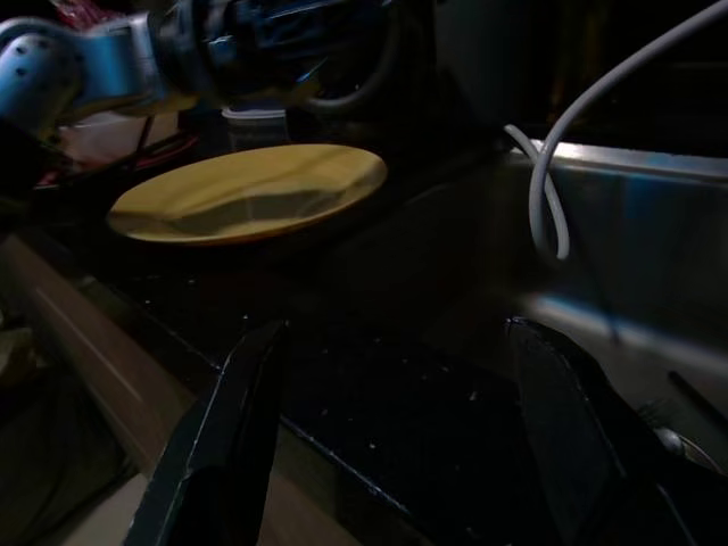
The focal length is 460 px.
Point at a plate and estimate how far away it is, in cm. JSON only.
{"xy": [250, 192], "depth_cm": 41.4}
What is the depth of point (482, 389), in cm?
16.6
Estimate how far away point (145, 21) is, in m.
0.276
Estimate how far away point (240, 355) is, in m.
0.088
